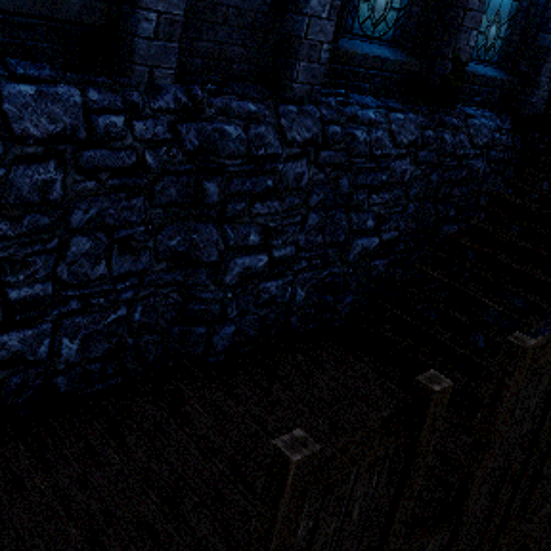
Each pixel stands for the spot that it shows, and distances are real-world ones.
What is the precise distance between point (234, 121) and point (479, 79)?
520 centimetres

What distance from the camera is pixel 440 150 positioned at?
8.87 m

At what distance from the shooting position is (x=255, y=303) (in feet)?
23.7

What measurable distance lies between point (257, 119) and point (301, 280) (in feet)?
7.15

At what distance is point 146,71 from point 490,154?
21.3 feet

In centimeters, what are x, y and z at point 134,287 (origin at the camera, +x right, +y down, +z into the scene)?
(-137, 9, 609)

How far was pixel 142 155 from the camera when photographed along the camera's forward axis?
18.5 feet

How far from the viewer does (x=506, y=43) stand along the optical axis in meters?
10.0

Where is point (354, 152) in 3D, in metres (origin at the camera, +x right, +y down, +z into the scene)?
(1.00, -1.57, 7.53)

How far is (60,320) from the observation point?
563 cm

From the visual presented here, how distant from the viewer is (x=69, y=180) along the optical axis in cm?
520

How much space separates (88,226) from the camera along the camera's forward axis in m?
5.47

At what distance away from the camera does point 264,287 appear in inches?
284

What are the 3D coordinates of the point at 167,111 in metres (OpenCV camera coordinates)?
(-1.04, -1.60, 5.82)

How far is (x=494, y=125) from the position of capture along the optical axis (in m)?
10.1
